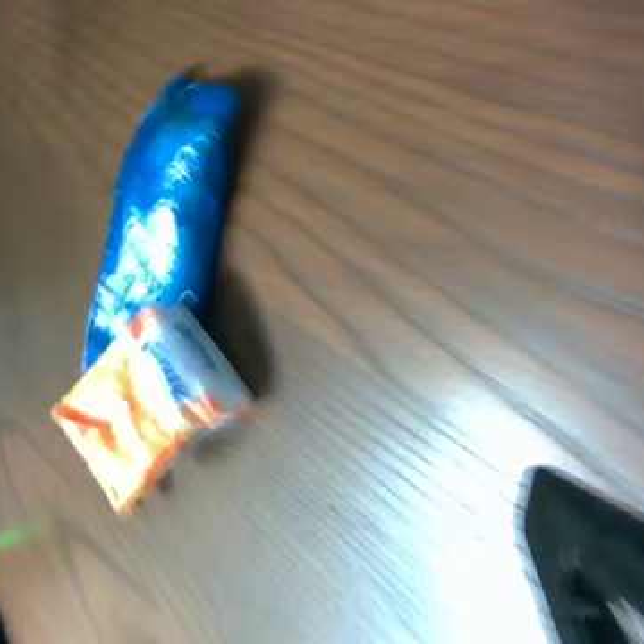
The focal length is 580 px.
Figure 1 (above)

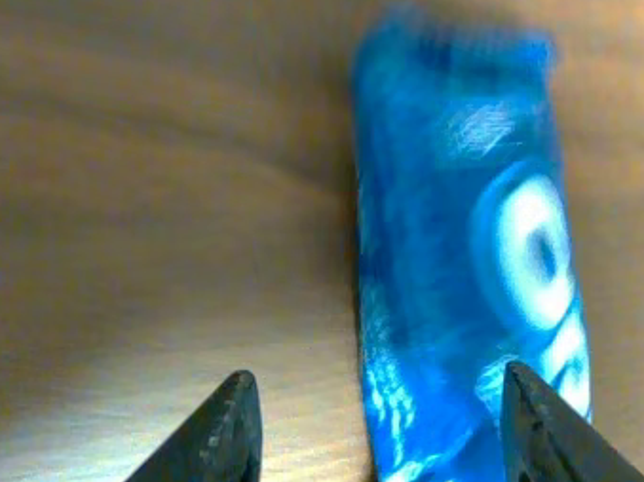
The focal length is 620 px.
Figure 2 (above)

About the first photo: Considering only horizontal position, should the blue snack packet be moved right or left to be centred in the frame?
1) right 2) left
1)
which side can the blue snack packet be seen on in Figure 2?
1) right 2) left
1)
